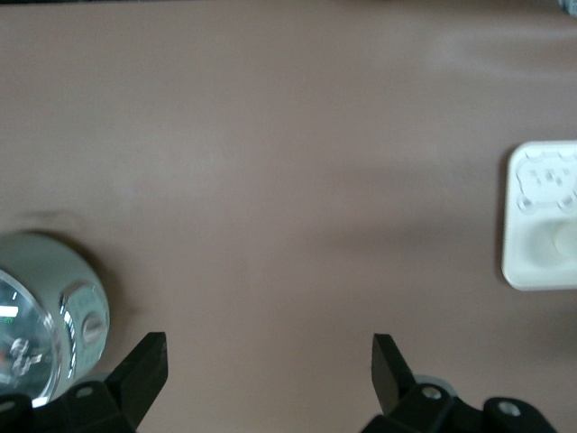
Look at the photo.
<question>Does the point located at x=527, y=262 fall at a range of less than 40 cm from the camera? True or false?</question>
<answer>false</answer>
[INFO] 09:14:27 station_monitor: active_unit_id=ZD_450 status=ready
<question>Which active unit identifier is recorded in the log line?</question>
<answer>The recorded active unit identifier is ZD_450.</answer>
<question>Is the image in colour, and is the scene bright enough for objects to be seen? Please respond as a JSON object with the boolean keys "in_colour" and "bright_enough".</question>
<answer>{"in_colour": true, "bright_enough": true}</answer>
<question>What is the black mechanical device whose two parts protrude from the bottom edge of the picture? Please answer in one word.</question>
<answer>Gripper</answer>
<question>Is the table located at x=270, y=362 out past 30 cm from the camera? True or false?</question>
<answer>true</answer>
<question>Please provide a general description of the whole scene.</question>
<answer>A plain brownish-grey surface fills most of the view, with the black fingers of a gripper visible along the bottom edge. At the left is a rounded, pale greenish object with a clear, glossy front, and at the right is a white, rounded-cornered item bearing a cartoon animal design. The centre of the surface is empty.</answer>
